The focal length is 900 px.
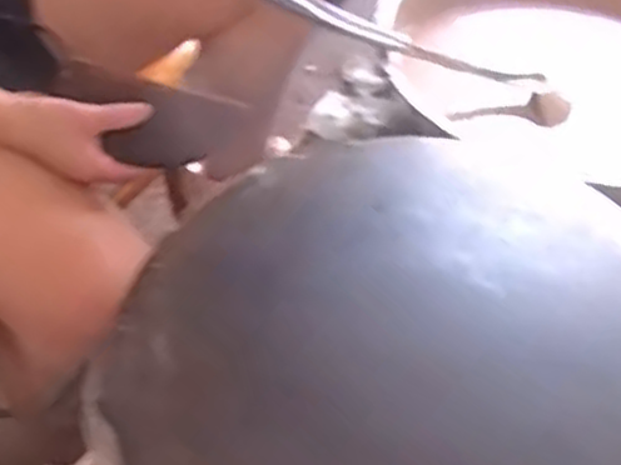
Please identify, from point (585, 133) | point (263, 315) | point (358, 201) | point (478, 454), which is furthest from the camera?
point (585, 133)

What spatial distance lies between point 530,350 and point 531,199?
15.7cm

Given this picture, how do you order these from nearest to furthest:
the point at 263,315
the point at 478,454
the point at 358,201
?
the point at 478,454 < the point at 263,315 < the point at 358,201

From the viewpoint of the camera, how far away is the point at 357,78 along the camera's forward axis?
94.7cm

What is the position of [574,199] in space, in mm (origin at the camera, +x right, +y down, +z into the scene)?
(202, -25, 673)

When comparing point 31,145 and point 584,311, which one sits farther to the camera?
point 31,145

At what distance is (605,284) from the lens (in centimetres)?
58.7

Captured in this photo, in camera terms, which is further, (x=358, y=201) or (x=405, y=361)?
(x=358, y=201)

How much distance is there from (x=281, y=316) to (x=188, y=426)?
0.293 feet

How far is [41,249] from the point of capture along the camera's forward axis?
85.0 centimetres

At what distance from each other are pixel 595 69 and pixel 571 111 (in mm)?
81

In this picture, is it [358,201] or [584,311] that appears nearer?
[584,311]

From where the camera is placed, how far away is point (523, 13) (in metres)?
0.96

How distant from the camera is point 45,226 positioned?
843 millimetres

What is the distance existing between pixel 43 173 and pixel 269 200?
0.906ft

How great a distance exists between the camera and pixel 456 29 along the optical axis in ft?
3.05

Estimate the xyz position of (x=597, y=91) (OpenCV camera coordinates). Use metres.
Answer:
(0.277, -0.136, 0.846)

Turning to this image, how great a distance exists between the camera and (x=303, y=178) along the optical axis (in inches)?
26.17

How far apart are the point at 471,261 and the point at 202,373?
190 millimetres

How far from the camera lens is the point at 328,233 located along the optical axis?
0.61 m

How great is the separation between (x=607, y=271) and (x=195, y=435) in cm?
29.3

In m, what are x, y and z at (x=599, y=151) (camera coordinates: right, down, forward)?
(0.250, -0.070, 0.761)

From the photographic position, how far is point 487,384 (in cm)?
52.4
